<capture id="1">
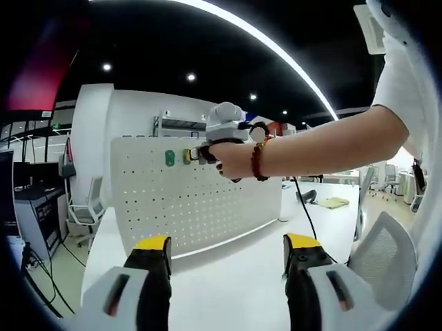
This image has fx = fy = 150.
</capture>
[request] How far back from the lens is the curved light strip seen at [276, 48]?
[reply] 1364 mm
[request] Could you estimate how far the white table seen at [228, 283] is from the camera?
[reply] 286 mm
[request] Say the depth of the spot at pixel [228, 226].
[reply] 509 mm
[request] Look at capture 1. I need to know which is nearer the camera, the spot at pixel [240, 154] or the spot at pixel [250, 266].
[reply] the spot at pixel [240, 154]
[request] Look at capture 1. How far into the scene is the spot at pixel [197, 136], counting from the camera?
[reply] 3098 mm
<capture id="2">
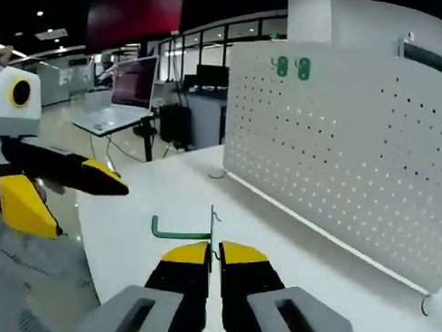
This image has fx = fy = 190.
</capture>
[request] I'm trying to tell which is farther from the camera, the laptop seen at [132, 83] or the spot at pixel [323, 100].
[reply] the laptop seen at [132, 83]
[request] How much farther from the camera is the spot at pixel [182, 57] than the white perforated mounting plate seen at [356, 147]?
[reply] 4759 mm
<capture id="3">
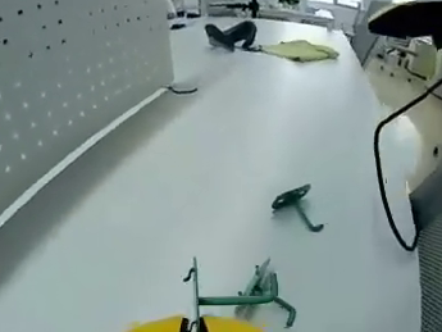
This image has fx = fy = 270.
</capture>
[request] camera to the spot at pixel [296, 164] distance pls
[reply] 315 mm
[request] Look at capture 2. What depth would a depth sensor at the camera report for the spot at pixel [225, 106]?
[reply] 2239 mm
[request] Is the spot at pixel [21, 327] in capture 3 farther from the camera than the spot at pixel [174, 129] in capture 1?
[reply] no
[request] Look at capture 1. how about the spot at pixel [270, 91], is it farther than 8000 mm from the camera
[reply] no
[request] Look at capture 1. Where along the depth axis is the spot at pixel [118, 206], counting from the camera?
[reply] 296 mm
